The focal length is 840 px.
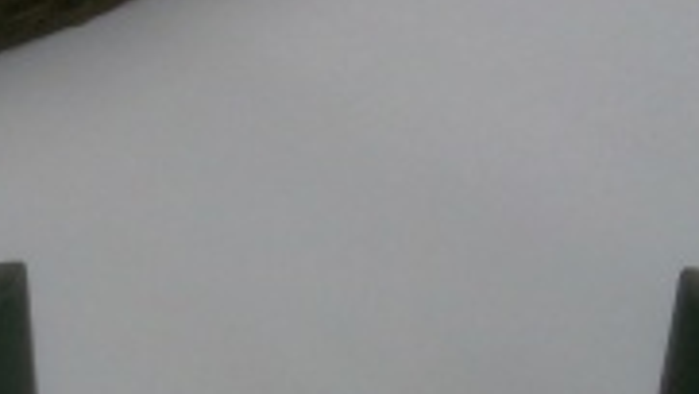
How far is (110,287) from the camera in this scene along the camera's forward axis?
0.261m

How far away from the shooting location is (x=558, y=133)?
1.078ft

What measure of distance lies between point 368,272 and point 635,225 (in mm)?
92

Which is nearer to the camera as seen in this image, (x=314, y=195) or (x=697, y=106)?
(x=314, y=195)

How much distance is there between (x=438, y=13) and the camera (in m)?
0.398

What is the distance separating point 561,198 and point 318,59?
125mm

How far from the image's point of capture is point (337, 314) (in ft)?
0.837

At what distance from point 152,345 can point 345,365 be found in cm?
5.7

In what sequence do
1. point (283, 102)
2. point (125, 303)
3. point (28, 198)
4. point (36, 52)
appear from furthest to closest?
point (36, 52) > point (283, 102) > point (28, 198) > point (125, 303)

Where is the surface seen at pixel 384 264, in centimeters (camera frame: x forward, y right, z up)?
(27.2, 1.1, -2.2)

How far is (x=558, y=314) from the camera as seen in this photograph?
0.258 meters

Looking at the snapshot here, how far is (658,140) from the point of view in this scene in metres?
0.325

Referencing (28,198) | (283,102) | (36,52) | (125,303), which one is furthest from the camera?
(36,52)

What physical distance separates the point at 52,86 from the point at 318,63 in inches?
4.46

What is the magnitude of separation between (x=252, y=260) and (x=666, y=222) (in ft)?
0.453

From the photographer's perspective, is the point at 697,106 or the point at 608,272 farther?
the point at 697,106

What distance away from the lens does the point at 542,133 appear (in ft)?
1.078

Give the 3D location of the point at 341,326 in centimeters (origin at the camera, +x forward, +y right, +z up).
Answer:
(25.1, -0.3, -3.9)

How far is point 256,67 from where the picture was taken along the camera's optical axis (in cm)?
36.2

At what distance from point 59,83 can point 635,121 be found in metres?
0.233

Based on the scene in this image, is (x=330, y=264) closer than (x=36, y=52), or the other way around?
(x=330, y=264)

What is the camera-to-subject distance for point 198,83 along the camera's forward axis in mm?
352

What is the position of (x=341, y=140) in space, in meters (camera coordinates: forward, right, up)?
(0.323, -0.004, 0.021)
